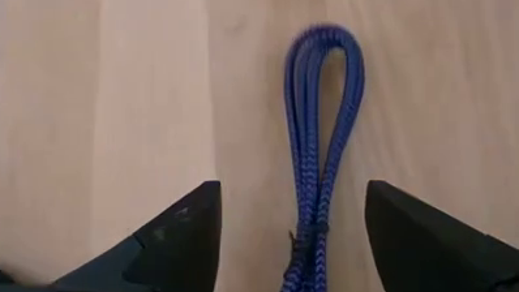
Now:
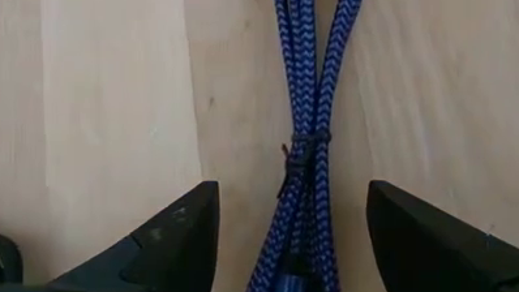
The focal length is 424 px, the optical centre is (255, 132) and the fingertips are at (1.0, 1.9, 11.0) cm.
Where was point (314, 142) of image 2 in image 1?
[315, 232]
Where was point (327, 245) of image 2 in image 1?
out of view
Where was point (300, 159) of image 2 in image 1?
[303, 245]
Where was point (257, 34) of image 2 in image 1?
[271, 138]
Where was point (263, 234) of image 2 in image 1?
out of view
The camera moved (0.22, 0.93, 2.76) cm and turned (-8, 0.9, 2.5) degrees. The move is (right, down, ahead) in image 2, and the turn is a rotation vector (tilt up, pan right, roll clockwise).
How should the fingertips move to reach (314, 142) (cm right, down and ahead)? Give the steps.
In image 1: (315, 232)
Lens distortion: small
Corrected for the turn = (315, 232) rotated by (8, -0.9, -2.5) degrees = (310, 169)
Shift in y = 169 − 142 = 27 px
Pixels from centre = 169 − 132 = 37 px
Depth = (focal length × move down − pixels from centre × move ahead) ÷ shift = (424 × 0.93 − 37 × 2.76) ÷ 27 = (394.32 − 102.12) ÷ 27 = 292.2 ÷ 27 = 10.8 cm
Right of the camera = (x − centre x) × depth ÷ focal length = (314 − 255) × 10.8 ÷ 424 = 1.5 cm
Down from the camera = (y − centre y) × depth ÷ focal length = (142 − 132) × 10.8 ÷ 424 = 0.3 cm
From the fingertips = (right, down, depth) − fingertips = (1.5, 0.3, 10.8) − (1.0, 1.9, 11.0) = (0.5, -1.6, -0.2) cm
Between the fingers? maybe
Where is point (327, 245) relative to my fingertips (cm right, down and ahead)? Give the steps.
In image 1: out of view, so can't triangulate
Depth by eye ≈ 10.6 cm
Right of the camera = (x − centre x) × depth ÷ focal length = (327 − 255) × 10.6 ÷ 424 = 1.8 cm
Down from the camera = (y − centre y) × depth ÷ focal length = (245 − 132) × 10.6 ÷ 424 = 2.8 cm
From the fingertips = (right, down, depth) − fingertips = (1.8, 2.8, 10.6) − (1.0, 1.9, 11.0) = (0.8, 0.9, -0.4) cm
Between the fingers? yes
